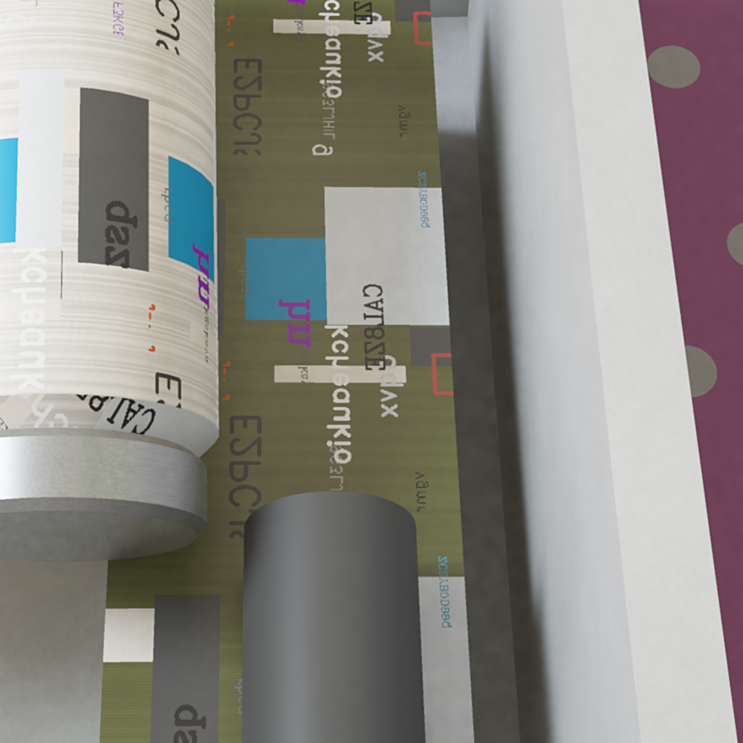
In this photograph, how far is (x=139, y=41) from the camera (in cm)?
32.4

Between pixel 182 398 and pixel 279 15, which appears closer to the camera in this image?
pixel 182 398

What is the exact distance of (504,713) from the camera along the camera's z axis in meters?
0.407

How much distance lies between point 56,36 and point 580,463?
4.97 inches

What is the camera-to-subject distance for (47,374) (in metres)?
0.299

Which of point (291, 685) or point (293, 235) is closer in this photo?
point (291, 685)

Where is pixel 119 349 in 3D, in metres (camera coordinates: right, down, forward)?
(-0.045, -0.004, 0.305)

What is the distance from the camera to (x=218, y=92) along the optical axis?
15.92 inches

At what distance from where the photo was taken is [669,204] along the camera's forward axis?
480mm

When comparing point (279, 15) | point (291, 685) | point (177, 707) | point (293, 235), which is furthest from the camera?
point (279, 15)

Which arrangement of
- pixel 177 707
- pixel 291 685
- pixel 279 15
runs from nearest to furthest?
1. pixel 291 685
2. pixel 177 707
3. pixel 279 15

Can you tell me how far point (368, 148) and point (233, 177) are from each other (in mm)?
33

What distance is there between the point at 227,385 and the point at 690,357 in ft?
0.482

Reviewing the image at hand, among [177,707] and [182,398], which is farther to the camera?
[177,707]

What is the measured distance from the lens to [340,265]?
38.3 centimetres

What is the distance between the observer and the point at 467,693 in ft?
1.108

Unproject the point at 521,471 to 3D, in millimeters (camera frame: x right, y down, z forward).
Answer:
(34, 23, 384)

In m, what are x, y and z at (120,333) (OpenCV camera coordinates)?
(-0.045, -0.007, 0.306)

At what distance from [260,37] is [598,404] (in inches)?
7.17

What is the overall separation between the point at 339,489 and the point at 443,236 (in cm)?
6.8

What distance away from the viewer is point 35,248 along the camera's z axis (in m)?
0.306

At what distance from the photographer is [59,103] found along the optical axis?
0.314 metres

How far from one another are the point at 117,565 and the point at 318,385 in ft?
0.193
